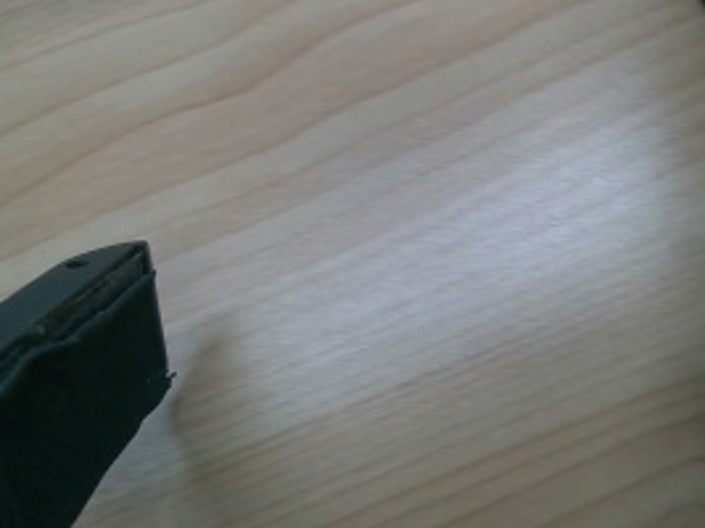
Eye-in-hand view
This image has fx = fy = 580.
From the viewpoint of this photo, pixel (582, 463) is 3.7 inches away.
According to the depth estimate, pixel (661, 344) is 3.9 inches from the camera.
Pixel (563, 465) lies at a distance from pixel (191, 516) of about 2.5 inches.
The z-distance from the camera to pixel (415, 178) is 4.5 inches.
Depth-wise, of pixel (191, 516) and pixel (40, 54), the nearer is pixel (191, 516).
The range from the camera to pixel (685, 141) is 4.4 inches.
